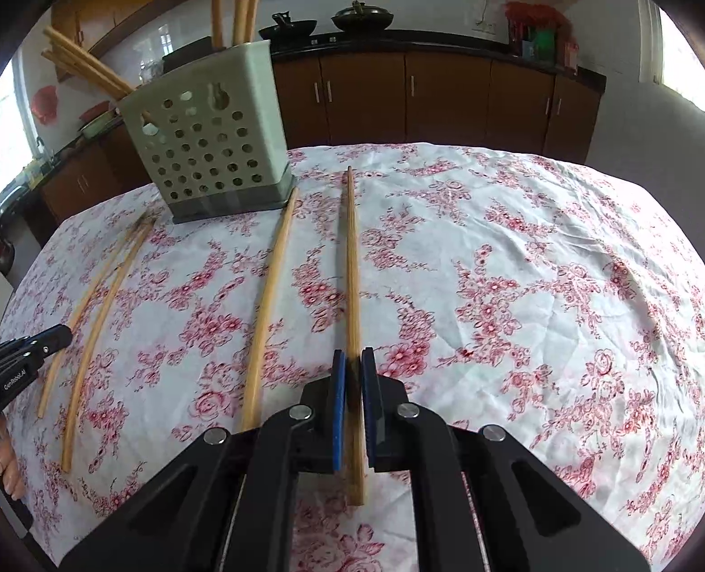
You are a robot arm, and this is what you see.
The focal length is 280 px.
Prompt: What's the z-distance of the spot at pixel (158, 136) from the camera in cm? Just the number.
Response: 16.3

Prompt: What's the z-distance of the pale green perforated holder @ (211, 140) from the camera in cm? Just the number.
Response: 17.7

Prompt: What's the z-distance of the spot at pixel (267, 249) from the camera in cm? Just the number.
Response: 19.5

